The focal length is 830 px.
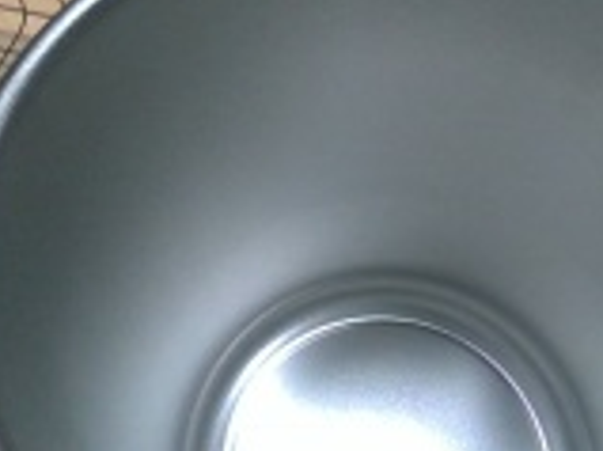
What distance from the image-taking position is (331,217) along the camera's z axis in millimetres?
106

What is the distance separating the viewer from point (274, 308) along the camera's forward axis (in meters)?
0.11

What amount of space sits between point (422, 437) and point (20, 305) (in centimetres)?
5.6

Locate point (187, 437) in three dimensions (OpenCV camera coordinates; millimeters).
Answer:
(-14, 26, 103)

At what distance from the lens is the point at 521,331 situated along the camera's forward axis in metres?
0.11

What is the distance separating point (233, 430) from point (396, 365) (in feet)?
0.08

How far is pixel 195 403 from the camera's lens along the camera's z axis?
0.10m

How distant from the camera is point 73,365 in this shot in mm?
83

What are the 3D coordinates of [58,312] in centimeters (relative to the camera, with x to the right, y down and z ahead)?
(-2.3, 0.8, 8.1)

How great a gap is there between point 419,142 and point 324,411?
39 mm

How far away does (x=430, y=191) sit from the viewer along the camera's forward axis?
0.10m

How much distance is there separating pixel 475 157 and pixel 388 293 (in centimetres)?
2.6

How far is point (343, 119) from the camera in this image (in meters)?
0.10

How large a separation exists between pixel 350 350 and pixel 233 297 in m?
0.02

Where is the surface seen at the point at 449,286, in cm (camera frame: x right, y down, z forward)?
(2.0, 0.8, 11.2)

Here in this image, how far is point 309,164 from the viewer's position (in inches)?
3.94

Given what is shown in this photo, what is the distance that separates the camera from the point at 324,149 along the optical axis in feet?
0.33

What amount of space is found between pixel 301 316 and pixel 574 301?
0.121ft
